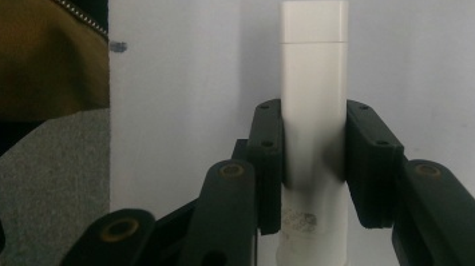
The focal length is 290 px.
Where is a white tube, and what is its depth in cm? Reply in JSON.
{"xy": [313, 19], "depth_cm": 7.1}
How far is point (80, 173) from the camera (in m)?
0.900
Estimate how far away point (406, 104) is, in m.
0.117
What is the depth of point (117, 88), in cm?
11.1
